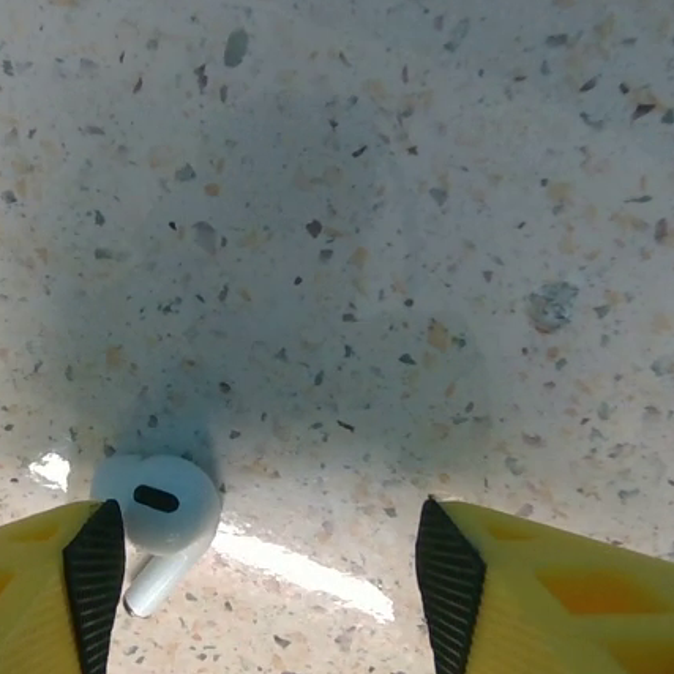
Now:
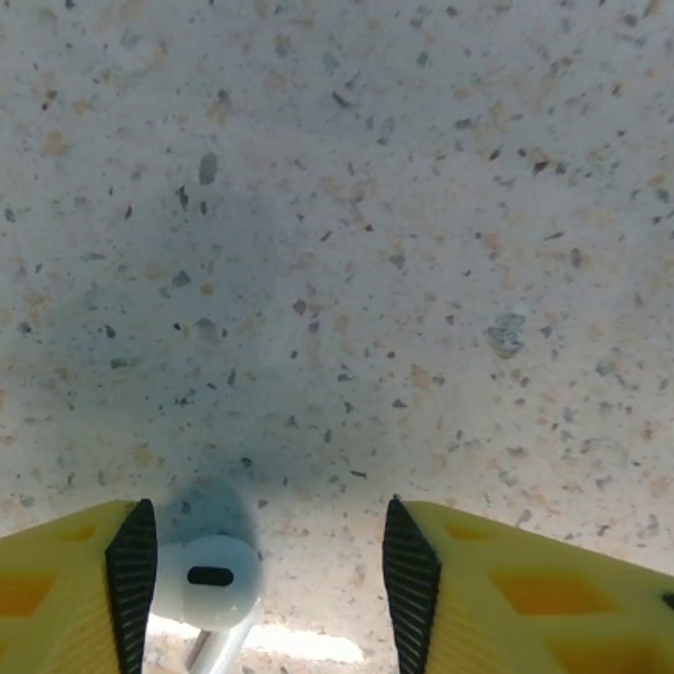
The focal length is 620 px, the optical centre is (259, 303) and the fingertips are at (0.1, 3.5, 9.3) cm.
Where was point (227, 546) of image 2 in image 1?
[187, 472]
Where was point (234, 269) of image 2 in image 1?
[247, 171]
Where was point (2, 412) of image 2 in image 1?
out of view
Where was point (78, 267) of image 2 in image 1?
[74, 140]
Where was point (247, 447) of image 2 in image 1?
[227, 371]
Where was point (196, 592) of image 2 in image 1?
[144, 513]
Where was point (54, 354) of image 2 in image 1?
[36, 231]
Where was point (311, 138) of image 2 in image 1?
[364, 29]
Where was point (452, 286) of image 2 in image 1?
[498, 237]
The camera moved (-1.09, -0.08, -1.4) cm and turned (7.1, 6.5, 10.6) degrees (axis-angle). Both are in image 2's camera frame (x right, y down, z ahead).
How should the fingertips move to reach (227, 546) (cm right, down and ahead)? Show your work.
In image 1: (187, 472)
Lens distortion: small
With the camera's turn undone = (187, 472) rotated by (-7.1, -6.5, -10.6) degrees = (152, 579)
Parallax in x = 152 - 227 = -75 px
Pixels from centre = 152 - 259 = -107 px
Depth = (focal length · move right - pixels from centre · move ahead) / parallax = (620 · (-1.09) - (-107) · (-1.4)) / (-75) = (-675.8 - 149.8) / (-75) = -825.6 / (-75) = 11.0 cm
Right of the camera = (x - centre x) · depth / focal length = (227 - 259) · 11.0 / 620 = -0.6 cm
Down from the camera = (y - centre y) · depth / focal length = (546 - 303) · 11.0 / 620 = 4.3 cm
Offset = (right, down, depth) - fingertips = (-0.6, 4.3, 11.0) - (0.1, 3.5, 9.3) = (-0.7, 0.8, 1.7) cm
Is that point where the fingertips would close? maybe
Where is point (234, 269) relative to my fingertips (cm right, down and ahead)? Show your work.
In image 1: (247, 171)
Lens distortion: small
With the camera's turn undone = (247, 171) rotated by (-7.1, -6.5, -10.6) degrees = (160, 259)
Parallax in x = 160 - 234 = -74 px
Pixels from centre = 160 - 259 = -99 px
Depth = (focal length · move right - pixels from centre · move ahead) / parallax = (620 · (-1.09) - (-99) · (-1.4)) / (-74) = (-675.8 - 138.6) / (-74) = -814.4 / (-74) = 11.0 cm
Right of the camera = (x - centre x) · depth / focal length = (234 - 259) · 11.0 / 620 = -0.4 cm
Down from the camera = (y - centre y) · depth / focal length = (269 - 303) · 11.0 / 620 = -0.6 cm
Offset = (right, down, depth) - fingertips = (-0.4, -0.6, 11.0) - (0.1, 3.5, 9.3) = (-0.5, -4.1, 1.7) cm
Is that point where the fingertips would close? no
